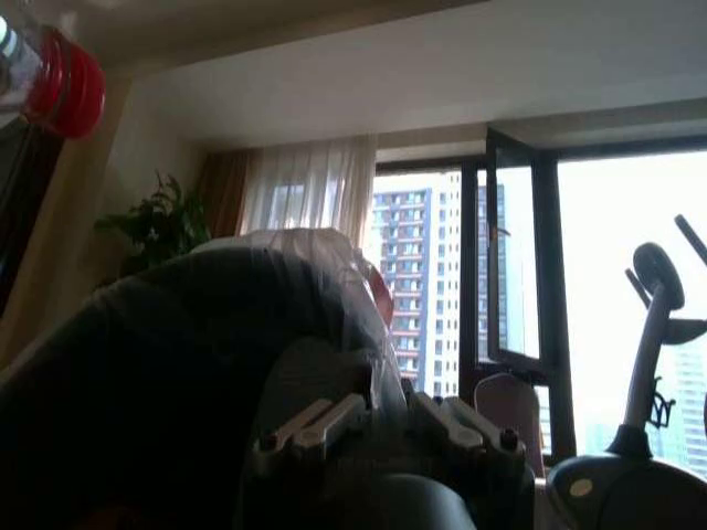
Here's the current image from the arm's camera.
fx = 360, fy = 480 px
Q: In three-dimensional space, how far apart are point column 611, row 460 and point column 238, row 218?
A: 2.87 meters
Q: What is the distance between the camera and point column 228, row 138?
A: 3.25 meters
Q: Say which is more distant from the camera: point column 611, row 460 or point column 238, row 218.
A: point column 238, row 218
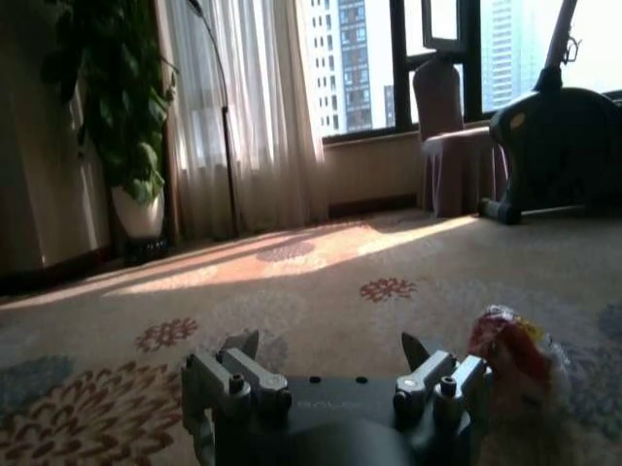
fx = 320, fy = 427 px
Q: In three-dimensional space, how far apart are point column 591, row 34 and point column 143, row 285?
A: 3.52 meters
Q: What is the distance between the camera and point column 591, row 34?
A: 2.52 meters
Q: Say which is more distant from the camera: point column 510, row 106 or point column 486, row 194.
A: point column 486, row 194
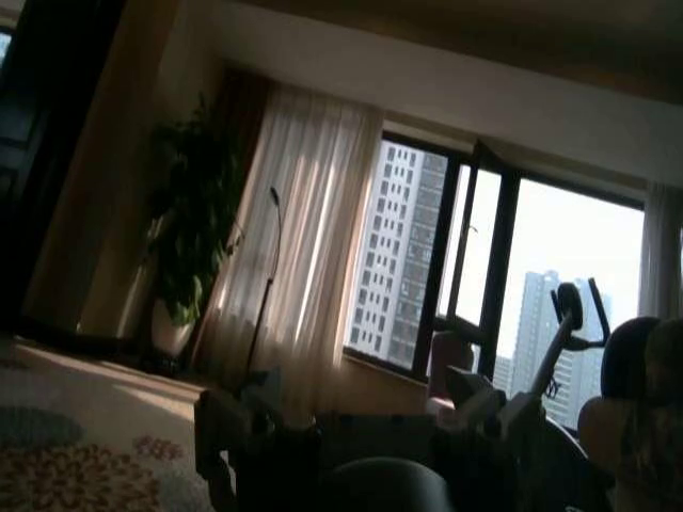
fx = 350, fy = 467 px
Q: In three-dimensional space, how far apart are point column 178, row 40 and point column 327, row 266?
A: 1.87 meters
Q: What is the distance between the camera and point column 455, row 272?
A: 3.10 meters
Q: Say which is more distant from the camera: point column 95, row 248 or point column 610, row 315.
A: point column 610, row 315
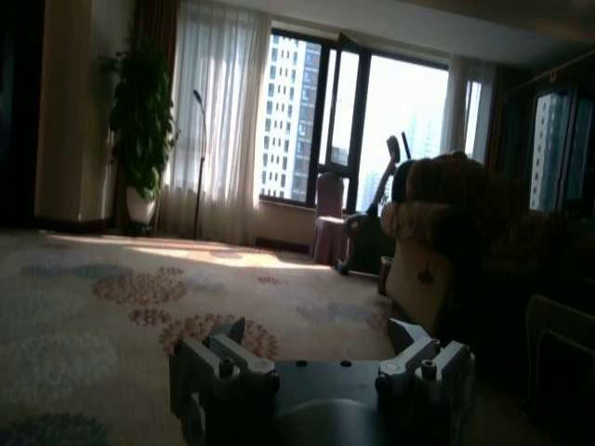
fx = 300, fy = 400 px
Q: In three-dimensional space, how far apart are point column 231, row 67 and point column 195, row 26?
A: 0.60 meters
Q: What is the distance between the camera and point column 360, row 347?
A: 1.67 meters
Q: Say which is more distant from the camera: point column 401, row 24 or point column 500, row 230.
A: point column 401, row 24
